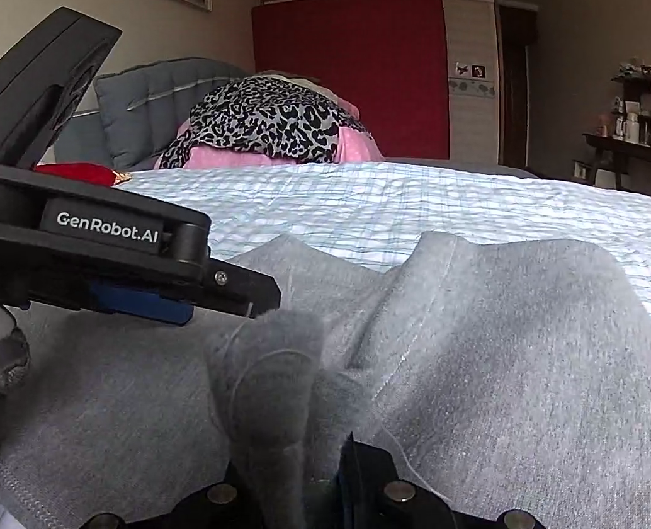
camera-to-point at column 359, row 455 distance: 3 inches
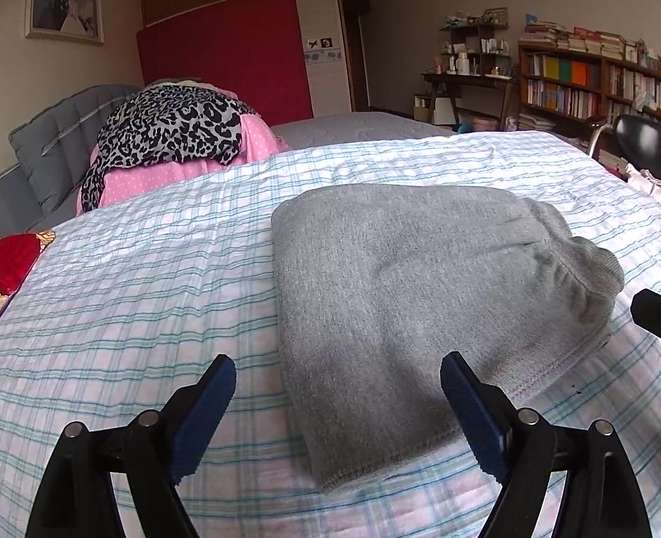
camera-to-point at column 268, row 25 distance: 93 inches
